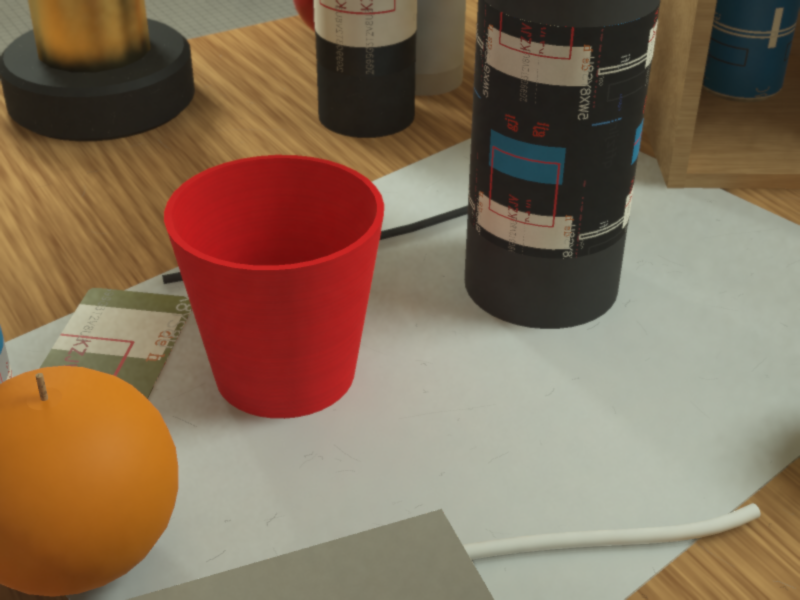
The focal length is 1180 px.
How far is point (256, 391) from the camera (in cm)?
48.9
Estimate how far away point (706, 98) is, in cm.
72.9
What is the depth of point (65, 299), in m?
0.57
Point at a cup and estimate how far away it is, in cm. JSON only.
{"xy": [278, 312], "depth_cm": 45.5}
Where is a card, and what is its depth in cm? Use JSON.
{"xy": [122, 335], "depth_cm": 54.4}
